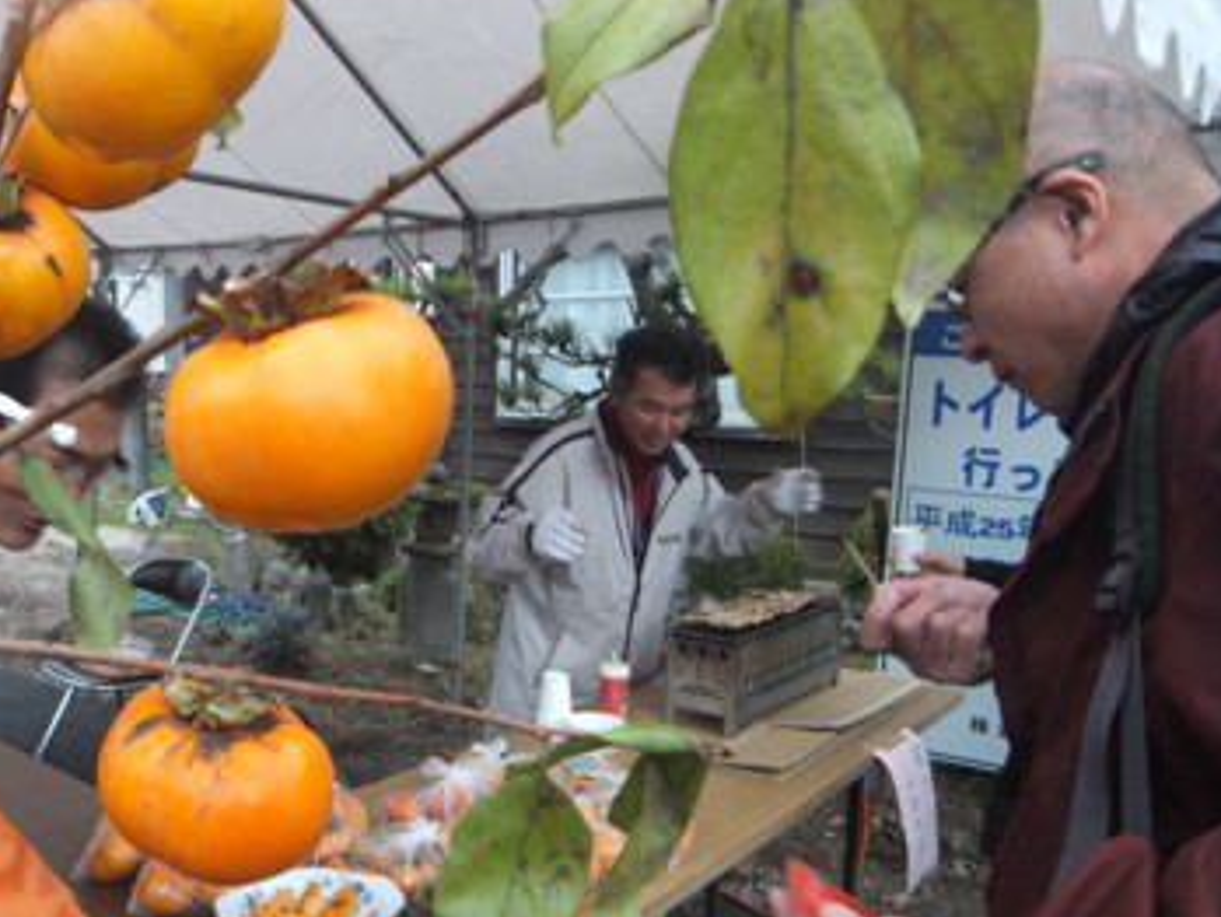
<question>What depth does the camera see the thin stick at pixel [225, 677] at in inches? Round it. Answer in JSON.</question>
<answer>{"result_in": 19}</answer>
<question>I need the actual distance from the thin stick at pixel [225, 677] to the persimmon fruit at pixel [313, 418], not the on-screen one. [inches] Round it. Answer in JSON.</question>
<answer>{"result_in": 4}</answer>
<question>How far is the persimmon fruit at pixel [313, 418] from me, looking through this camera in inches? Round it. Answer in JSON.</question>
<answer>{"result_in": 17}</answer>
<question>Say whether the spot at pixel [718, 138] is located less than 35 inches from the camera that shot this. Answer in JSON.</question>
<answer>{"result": true}</answer>
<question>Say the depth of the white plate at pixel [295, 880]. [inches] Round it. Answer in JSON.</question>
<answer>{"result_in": 51}</answer>
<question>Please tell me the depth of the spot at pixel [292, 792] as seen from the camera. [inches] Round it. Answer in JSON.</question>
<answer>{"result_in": 24}</answer>
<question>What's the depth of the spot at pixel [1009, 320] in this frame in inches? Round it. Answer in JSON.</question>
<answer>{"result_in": 37}</answer>
